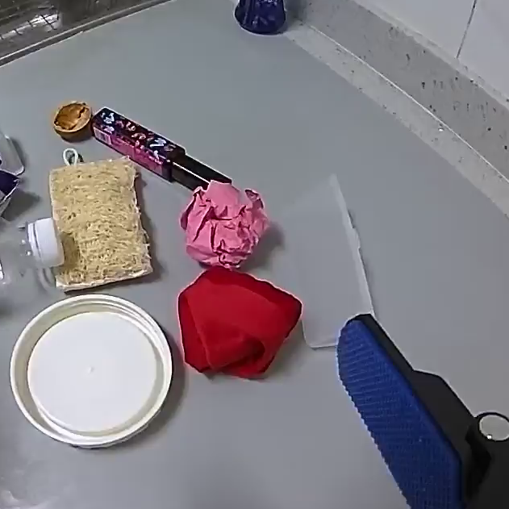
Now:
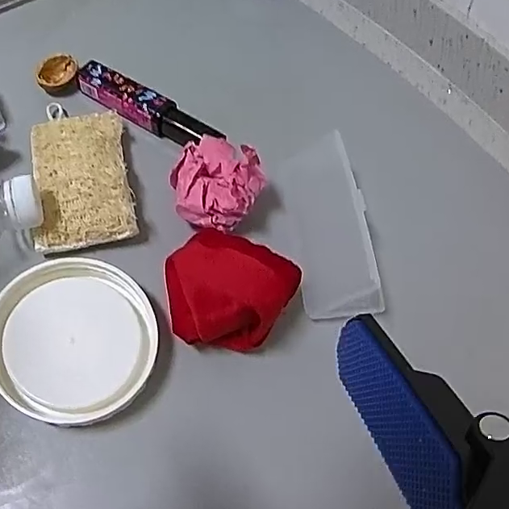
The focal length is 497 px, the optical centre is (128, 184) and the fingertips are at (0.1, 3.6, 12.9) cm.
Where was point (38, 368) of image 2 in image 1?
[61, 395]
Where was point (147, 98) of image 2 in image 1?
[157, 145]
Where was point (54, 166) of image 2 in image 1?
[72, 209]
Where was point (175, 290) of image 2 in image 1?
[187, 323]
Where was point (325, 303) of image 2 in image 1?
[324, 333]
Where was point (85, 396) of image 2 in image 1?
[104, 420]
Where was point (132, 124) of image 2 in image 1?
[144, 169]
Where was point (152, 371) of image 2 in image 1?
[167, 397]
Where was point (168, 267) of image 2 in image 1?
[180, 302]
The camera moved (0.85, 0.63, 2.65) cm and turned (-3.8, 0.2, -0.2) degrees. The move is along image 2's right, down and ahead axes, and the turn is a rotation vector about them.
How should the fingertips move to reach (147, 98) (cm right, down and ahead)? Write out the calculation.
Same point in image 1: (157, 145)
Lens distortion: small
With the camera's turn undone = (157, 145) rotated by (3.8, -0.2, 0.2) degrees = (156, 112)
Parallax in y = 112 − 98 = 14 px
Pixels from centre = 112 − 184 = -72 px
Depth = (focal length × move down − pixels from centre × move ahead) / parallax = (497 × 0.63 − (-72) × 2.65) / 14 = (313.11 − (-190.8)) / 14 = 503.91 / 14 = 36.0 cm
Right of the camera = (x − centre x) × depth / focal length = (147 − 128) × 36.0 / 497 = 1.4 cm
Down from the camera = (y − centre y) × depth / focal length = (98 − 184) × 36.0 / 497 = -6.2 cm
Offset = (right, down, depth) − fingertips = (1.4, -6.2, 36.0) − (0.1, 3.6, 12.9) = (1.3, -9.8, 23.1) cm
If I closed now, would that point be between the fingertips? no
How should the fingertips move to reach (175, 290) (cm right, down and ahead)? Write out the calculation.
Same point in image 1: (187, 323)
Lens distortion: small
With the camera's turn undone = (187, 323) rotated by (3.8, -0.2, 0.2) degrees = (184, 288)
Parallax in x = 184 − 175 = 9 px, too small to triangulate
Depth by eye ≈ 25.3 cm
Right of the camera = (x − centre x) × depth / focal length = (175 − 128) × 25.3 / 497 = 2.4 cm
Down from the camera = (y − centre y) × depth / focal length = (290 − 184) × 25.3 / 497 = 5.4 cm
Offset = (right, down, depth) − fingertips = (2.4, 5.4, 25.3) − (0.1, 3.6, 12.9) = (2.3, 1.8, 12.4) cm
If I closed now, would that point be between the fingertips? no
